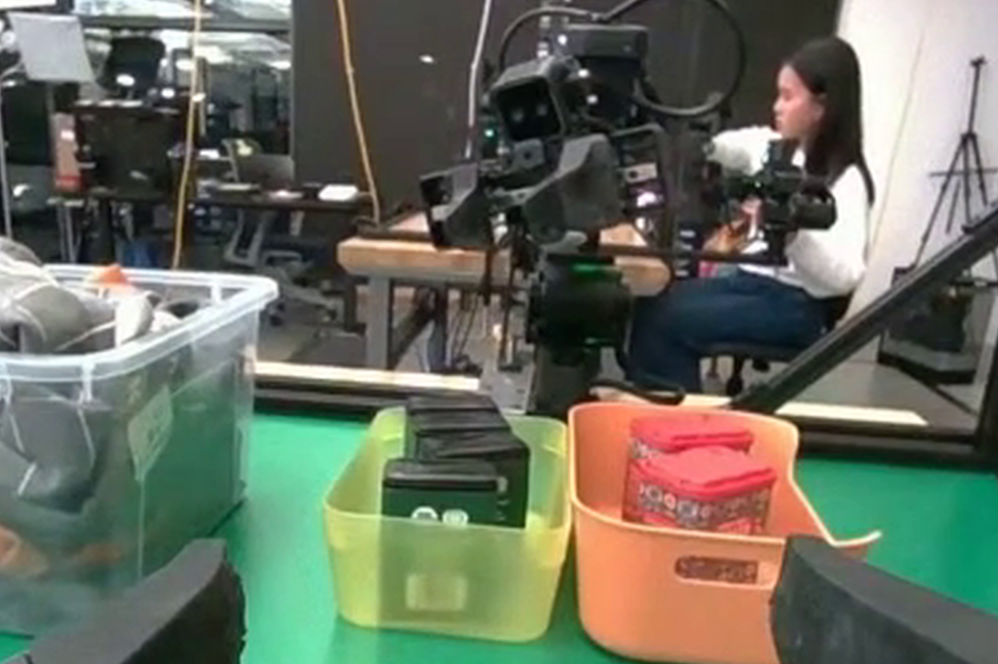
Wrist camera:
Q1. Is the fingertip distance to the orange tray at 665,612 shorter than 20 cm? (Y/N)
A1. N

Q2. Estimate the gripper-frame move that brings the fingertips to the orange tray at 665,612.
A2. right by 10.4 cm, down by 16.6 cm, forward by 26.6 cm

